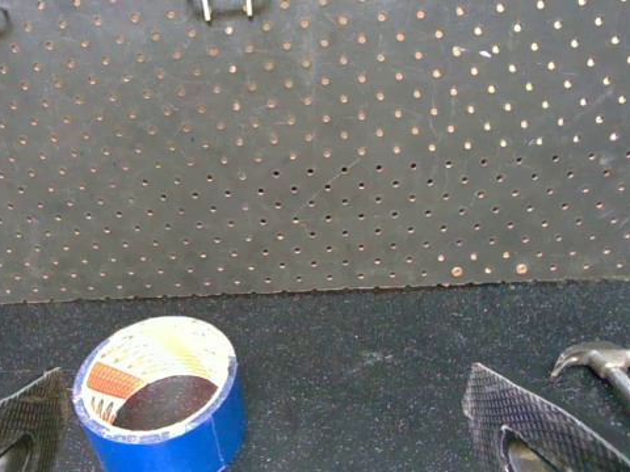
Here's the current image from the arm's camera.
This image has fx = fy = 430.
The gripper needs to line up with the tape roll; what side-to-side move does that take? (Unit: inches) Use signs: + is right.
-3
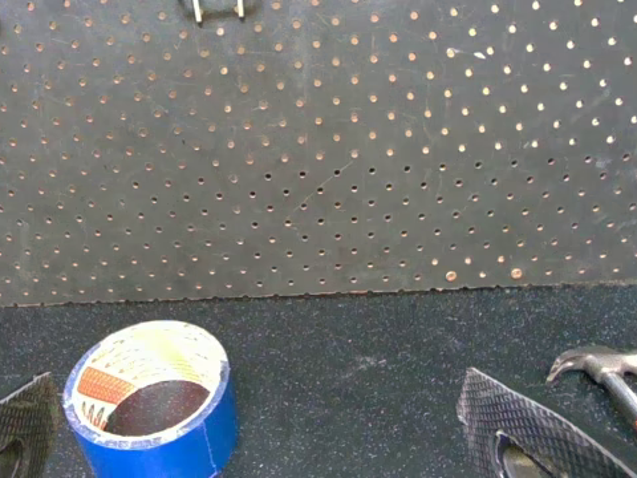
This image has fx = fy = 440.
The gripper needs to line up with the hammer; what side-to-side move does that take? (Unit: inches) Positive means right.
+8
